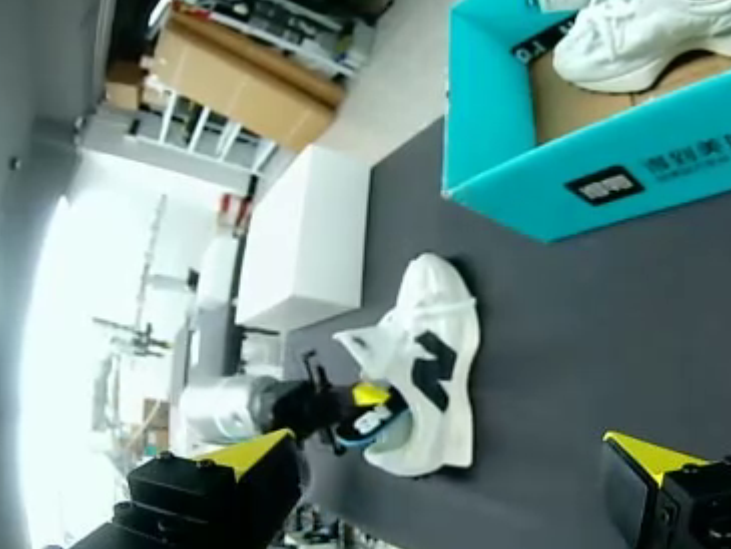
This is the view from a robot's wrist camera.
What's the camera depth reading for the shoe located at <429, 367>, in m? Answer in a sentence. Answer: The shoe located at <429, 367> has a depth from the camera of 0.488 m.
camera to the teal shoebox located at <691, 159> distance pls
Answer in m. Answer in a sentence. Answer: From the viewpoint of this photo, the teal shoebox located at <691, 159> is 0.245 m away.
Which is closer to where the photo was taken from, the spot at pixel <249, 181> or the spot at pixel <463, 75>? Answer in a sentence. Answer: In the comparison between the spot at pixel <249, 181> and the spot at pixel <463, 75>, the closer to the camera is the spot at pixel <463, 75>.
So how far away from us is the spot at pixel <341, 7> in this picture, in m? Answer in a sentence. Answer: The spot at pixel <341, 7> lies at roughly 3.268 m from the camera.
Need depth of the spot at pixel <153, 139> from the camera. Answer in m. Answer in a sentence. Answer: From the look of it, the spot at pixel <153, 139> is 4.635 m from the camera.
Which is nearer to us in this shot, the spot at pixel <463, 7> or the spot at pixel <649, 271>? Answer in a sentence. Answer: Of the spot at pixel <463, 7> and the spot at pixel <649, 271>, the camera is closer to the spot at pixel <649, 271>.
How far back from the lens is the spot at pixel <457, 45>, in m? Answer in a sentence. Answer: The spot at pixel <457, 45> lies at roughly 0.439 m from the camera.
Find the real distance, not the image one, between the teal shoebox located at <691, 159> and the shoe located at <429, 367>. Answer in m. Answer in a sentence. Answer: The Euclidean distance from the teal shoebox located at <691, 159> to the shoe located at <429, 367> measures 0.360 m.
